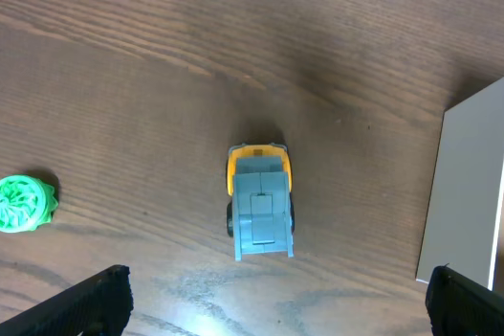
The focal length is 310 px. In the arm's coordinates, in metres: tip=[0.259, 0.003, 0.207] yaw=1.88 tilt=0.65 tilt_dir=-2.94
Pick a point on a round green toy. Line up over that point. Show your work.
Round green toy: at (20, 204)
Going straight down, the gripper lands at: (257, 252)
Offset right in the image ≈ -0.213 m
Offset up in the image ≈ 0.039 m
Image right, in the arm's axes = (cos(yaw), sin(yaw)) = (cos(1.88), sin(1.88)) = (-0.304, 0.953)
Image up, in the arm's axes = (-sin(yaw), cos(yaw)) = (-0.953, -0.304)
Move = offset right · image right + offset up · image up = -0.213 · (-0.304, 0.953) + 0.039 · (-0.953, -0.304) = (0.028, -0.215) m
Target = tip + move = (0.259, 0.003) + (0.028, -0.215) = (0.287, -0.212) m
Distance to move = √(0.028² + (-0.215)²) = 0.217 m
Lined up already (within 0.02 m)? 0.217 ≥ 0.02, so no
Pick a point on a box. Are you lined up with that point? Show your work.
Box: at (490, 244)
Going straight down, the gripper lands at: (257, 252)
Offset right in the image ≈ 0.170 m
Offset up in the image ≈ 0.009 m
Image right, in the arm's axes = (cos(yaw), sin(yaw)) = (cos(1.88), sin(1.88)) = (-0.304, 0.953)
Image up, in the arm's axes = (-sin(yaw), cos(yaw)) = (-0.953, -0.304)
Move = offset right · image right + offset up · image up = 0.170 · (-0.304, 0.953) + 0.009 · (-0.953, -0.304) = (-0.060, 0.159) m
Target = tip + move = (0.259, 0.003) + (-0.060, 0.159) = (0.199, 0.162) m
Distance to move = √((-0.060)² + 0.159²) = 0.170 m
Lined up (within 0.02 m)? 0.170 ≥ 0.02, so no
